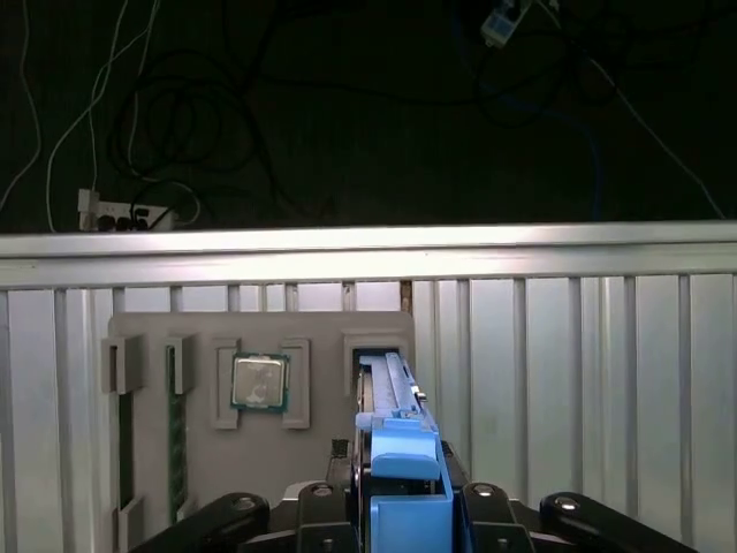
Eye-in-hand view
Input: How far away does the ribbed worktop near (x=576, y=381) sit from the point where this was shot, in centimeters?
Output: Looks like 32.3cm.
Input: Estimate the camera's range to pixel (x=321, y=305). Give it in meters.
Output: Pixel (x=321, y=305) sits about 0.316m away.
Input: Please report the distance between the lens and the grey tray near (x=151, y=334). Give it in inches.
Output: 12.0in.
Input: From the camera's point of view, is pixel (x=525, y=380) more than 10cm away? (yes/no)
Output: yes
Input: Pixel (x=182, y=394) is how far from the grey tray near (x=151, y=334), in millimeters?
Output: Roughly 45mm.
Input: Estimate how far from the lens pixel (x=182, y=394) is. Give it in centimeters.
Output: Its depth is about 30.0cm.
